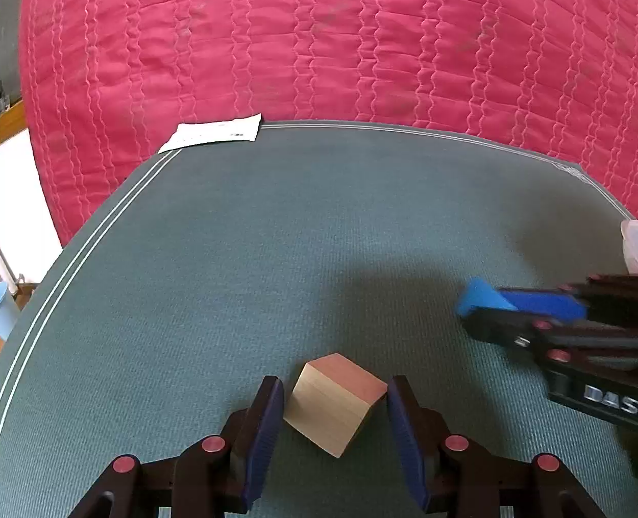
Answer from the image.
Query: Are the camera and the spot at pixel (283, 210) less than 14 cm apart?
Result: no
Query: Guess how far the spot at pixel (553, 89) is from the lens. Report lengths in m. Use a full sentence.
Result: The distance between the lens and the spot at pixel (553, 89) is 0.411 m.
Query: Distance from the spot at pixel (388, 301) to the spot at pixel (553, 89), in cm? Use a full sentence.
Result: A straight line from the spot at pixel (553, 89) to the spot at pixel (388, 301) would be 58.6 cm long.
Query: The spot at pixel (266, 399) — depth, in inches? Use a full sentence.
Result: Seen from the camera, the spot at pixel (266, 399) lies at a depth of 3.7 in.
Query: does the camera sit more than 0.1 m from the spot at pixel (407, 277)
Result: yes
